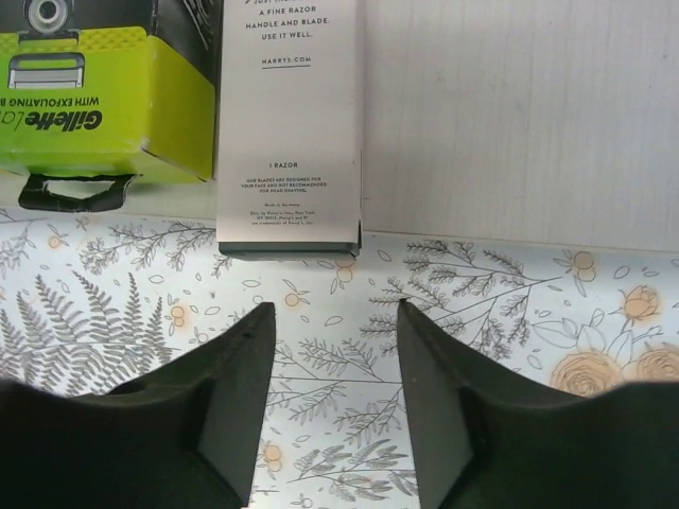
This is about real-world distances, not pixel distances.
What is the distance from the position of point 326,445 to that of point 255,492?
2.19 inches

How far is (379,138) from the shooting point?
19.2cm

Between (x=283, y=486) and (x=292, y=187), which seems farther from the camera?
(x=283, y=486)

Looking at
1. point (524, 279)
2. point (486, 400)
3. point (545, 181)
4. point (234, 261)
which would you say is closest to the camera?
point (486, 400)

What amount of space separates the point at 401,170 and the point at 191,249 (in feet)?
0.510

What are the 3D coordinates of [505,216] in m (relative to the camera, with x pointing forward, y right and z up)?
(0.183, 0.073, 0.019)

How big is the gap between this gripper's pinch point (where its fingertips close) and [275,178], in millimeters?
57

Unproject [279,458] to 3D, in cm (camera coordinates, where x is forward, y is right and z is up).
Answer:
(26.0, -3.8, -12.5)

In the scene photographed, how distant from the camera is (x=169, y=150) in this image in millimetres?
166

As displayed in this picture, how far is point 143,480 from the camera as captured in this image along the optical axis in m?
0.056

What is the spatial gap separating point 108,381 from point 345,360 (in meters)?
0.163

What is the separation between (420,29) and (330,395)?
0.206 metres

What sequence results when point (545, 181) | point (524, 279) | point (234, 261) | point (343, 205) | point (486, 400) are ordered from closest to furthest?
point (486, 400), point (343, 205), point (545, 181), point (524, 279), point (234, 261)

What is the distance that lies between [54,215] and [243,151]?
207mm

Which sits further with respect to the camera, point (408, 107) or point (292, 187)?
point (408, 107)

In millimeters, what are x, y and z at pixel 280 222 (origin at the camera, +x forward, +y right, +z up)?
(161, -23, 14)

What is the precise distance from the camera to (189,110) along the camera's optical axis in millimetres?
175

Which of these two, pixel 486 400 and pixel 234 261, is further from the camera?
pixel 234 261

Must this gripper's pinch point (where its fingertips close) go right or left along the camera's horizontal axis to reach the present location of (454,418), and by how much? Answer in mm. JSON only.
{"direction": "right", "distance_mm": 22}

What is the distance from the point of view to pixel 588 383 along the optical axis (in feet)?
0.772

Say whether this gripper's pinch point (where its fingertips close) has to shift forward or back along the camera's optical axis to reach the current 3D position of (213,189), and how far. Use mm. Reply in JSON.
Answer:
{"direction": "forward", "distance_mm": 54}

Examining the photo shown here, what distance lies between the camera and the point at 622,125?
0.177 metres

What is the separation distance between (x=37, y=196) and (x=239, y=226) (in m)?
0.097

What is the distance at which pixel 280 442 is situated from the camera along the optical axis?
10.24 inches

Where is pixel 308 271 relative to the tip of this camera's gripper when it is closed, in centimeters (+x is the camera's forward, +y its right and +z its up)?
(11.3, -1.9, 1.1)

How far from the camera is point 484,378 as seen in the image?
8.1 centimetres

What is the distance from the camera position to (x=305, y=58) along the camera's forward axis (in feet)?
0.538
